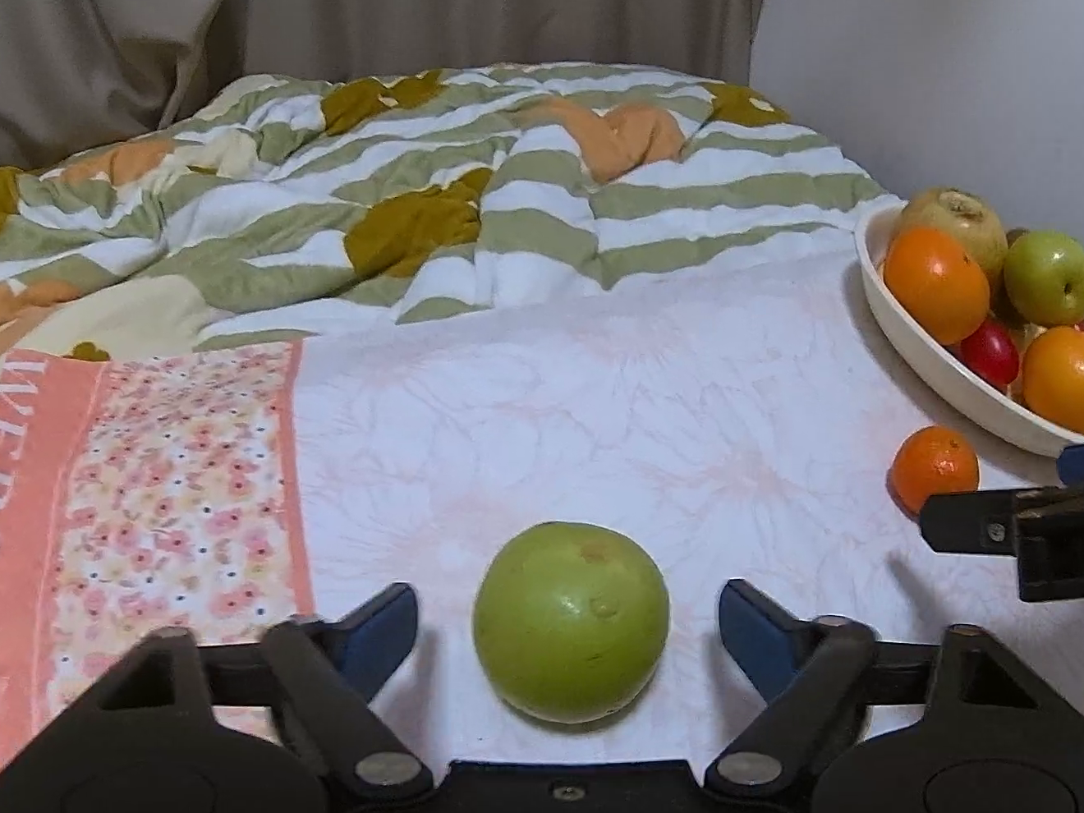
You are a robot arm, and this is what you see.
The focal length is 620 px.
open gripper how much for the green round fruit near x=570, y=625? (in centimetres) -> My estimate is 5.0 centimetres.
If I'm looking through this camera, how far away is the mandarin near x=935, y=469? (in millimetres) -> Somewhere near 198 millimetres.
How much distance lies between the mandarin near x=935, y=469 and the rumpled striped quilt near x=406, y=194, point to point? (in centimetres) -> Roughly 67.0 centimetres.
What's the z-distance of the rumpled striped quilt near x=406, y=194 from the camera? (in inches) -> About 26.8 inches from the camera.
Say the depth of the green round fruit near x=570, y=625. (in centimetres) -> I'd say 14.0 centimetres.
